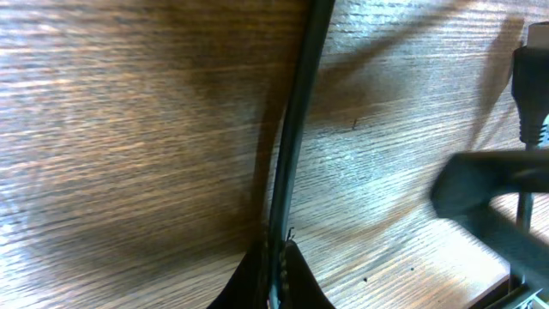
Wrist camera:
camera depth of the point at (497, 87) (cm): 13
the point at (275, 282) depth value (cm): 9
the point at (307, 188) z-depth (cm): 9
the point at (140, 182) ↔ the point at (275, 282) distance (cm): 5
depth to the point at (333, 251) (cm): 12
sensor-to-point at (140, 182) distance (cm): 7
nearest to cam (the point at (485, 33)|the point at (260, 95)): point at (260, 95)
